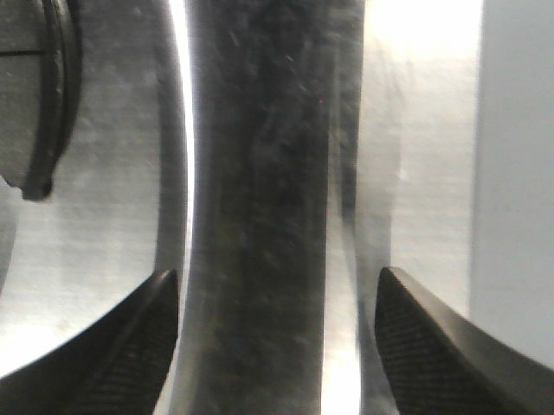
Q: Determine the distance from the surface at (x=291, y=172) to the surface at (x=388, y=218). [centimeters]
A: 3.9 centimetres.
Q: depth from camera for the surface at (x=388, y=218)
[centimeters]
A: 15.4 centimetres.
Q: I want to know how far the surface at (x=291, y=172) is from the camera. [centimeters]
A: 15.7 centimetres.
